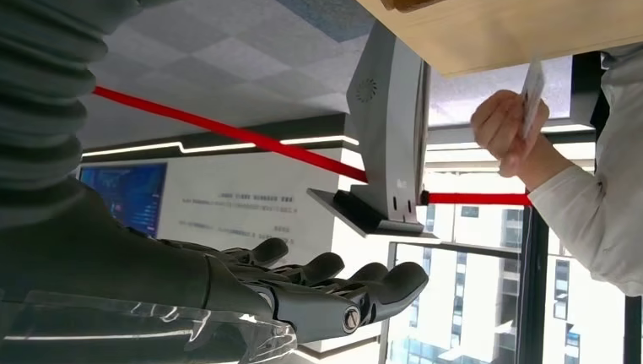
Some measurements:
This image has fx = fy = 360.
Where along the depth axis is pixel (259,175), counting from the camera?
Answer:
around 4.09 meters
Checking: how far is pixel (393,51) from my camera right now?
Answer:
around 1.31 meters
What's the distance from my viewpoint to pixel (208,8)?
Answer:
around 1.88 meters
Checking: how far is pixel (367,257) from my camera right now?
Answer:
around 3.84 meters
How far from the camera would you say pixel (251,186) is?
Answer:
around 4.14 meters
How far away from the viewer does pixel (274,35) sit?
Answer:
around 2.08 meters
How far from the camera would you say pixel (157,19) is?
Answer:
around 2.04 meters
Distance between pixel (367,257) and pixel (208,8) please
Answer:
around 2.81 meters
